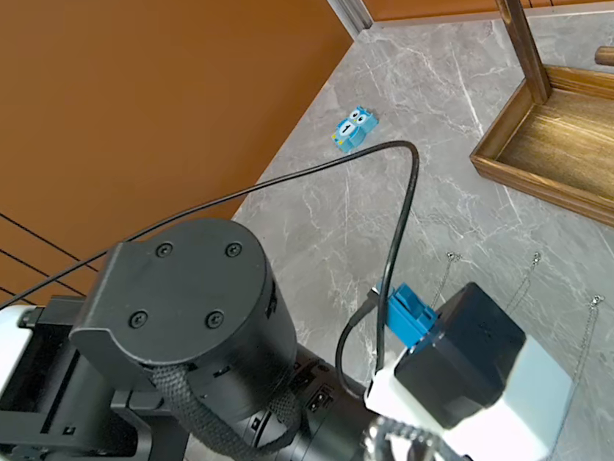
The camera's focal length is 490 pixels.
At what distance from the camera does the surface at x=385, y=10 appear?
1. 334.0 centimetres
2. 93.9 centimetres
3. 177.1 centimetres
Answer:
2
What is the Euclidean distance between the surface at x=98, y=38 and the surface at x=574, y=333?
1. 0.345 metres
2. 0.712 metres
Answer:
2
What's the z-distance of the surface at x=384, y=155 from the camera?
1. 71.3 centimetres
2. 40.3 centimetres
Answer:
1
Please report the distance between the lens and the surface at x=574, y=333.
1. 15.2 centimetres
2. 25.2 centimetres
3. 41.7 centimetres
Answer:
3
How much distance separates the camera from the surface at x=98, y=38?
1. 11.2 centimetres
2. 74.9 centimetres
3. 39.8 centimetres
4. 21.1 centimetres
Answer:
2
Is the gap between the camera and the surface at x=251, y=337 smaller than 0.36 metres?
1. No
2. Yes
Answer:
2
